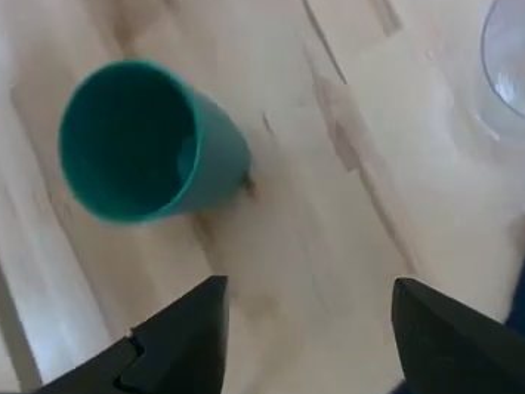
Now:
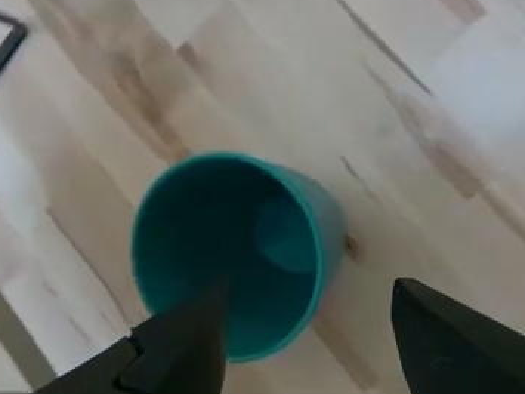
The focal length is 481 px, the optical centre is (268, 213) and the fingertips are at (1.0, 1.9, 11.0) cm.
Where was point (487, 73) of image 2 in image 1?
[390, 77]
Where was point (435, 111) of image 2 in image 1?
[343, 97]
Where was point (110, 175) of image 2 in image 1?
[73, 77]
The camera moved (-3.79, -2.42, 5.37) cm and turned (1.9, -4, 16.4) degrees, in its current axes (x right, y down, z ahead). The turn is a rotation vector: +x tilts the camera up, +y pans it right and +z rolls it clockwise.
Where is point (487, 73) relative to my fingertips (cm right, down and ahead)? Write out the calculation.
In image 1: (390, 77)
Lens distortion: small
Corrected for the turn = (390, 77) rotated by (-1.9, 4, -16.4) degrees = (383, 58)
Shift in x = 383 - 487 = -104 px
Pixels from centre = 383 - 268 = 115 px
Depth = (focal length · move right - pixels from centre · move ahead) / shift = (481 · (-3.79) - 115 · 5.37) / (-104) = (-1822.99 - 617.55) / (-104) = -2440.54 / (-104) = 23.5 cm
Right of the camera = (x - centre x) · depth / focal length = (487 - 268) · 23.5 / 481 = 10.7 cm
Down from the camera = (y - centre y) · depth / focal length = (73 - 213) · 23.5 / 481 = -6.8 cm
From the fingertips = (right, down, depth) - fingertips = (10.7, -6.8, 23.5) - (1.0, 1.9, 11.0) = (9.7, -8.7, 12.5) cm
Between the fingers? no
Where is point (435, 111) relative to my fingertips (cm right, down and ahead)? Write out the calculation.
In image 1: (343, 97)
Lens distortion: small
Corrected for the turn = (343, 97) rotated by (-1.9, 4, -16.4) degrees = (343, 91)
Shift in x = 343 - 435 = -92 px
Pixels from centre = 343 - 268 = 75 px
Depth = (focal length · move right - pixels from centre · move ahead) / shift = (481 · (-3.79) - 75 · 5.37) / (-92) = (-1822.99 - 402.75) / (-92) = -2225.74 / (-92) = 24.2 cm
Right of the camera = (x - centre x) · depth / focal length = (435 - 268) · 24.2 / 481 = 8.4 cm
Down from the camera = (y - centre y) · depth / focal length = (111 - 213) · 24.2 / 481 = -5.1 cm
From the fingertips = (right, down, depth) - fingertips = (8.4, -5.1, 24.2) - (1.0, 1.9, 11.0) = (7.4, -7.0, 13.2) cm
Between the fingers? no
